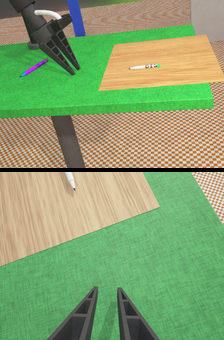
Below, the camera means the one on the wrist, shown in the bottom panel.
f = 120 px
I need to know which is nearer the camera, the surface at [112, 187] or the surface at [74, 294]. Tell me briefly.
The surface at [74, 294], I think.

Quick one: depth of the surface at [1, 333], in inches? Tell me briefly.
6in.

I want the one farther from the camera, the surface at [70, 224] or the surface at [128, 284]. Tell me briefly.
Probably the surface at [70, 224].

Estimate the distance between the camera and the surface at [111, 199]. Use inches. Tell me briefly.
Approximately 7in.

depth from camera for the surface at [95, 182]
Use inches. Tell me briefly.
Looks like 7in.

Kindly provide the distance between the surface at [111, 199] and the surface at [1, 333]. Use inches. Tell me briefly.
My estimate is 9in.

